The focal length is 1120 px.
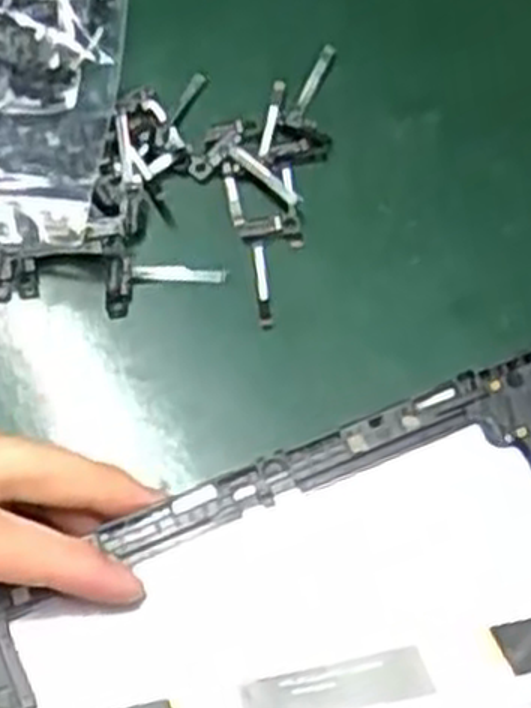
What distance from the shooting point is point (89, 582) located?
10.47 inches

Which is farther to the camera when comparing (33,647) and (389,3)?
(389,3)

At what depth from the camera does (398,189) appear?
35.9 cm

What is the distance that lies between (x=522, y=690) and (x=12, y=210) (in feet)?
0.639

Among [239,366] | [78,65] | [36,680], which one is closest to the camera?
[36,680]

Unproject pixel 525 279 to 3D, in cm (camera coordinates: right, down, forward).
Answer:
(8.0, -2.2, 34.7)

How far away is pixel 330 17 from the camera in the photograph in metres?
0.384

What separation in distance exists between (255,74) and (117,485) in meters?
0.154

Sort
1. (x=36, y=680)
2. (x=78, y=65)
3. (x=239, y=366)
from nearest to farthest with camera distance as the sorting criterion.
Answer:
1. (x=36, y=680)
2. (x=239, y=366)
3. (x=78, y=65)

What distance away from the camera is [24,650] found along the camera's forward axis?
27.2cm

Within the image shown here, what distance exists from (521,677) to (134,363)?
0.146m

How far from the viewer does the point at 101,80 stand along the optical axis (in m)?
0.366

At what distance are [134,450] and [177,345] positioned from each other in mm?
35

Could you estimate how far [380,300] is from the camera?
34.2cm

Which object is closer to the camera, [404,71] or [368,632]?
[368,632]

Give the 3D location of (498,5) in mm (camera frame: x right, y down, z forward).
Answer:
(78, -116, 386)

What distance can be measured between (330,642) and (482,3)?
0.746 feet

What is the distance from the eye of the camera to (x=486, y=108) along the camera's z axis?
1.225 feet

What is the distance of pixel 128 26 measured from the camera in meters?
0.382

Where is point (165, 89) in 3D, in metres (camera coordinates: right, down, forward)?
(-0.033, -0.086, 0.372)

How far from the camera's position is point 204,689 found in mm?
267

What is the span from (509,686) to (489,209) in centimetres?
15.6

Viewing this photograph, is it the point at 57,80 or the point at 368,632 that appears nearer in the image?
the point at 368,632
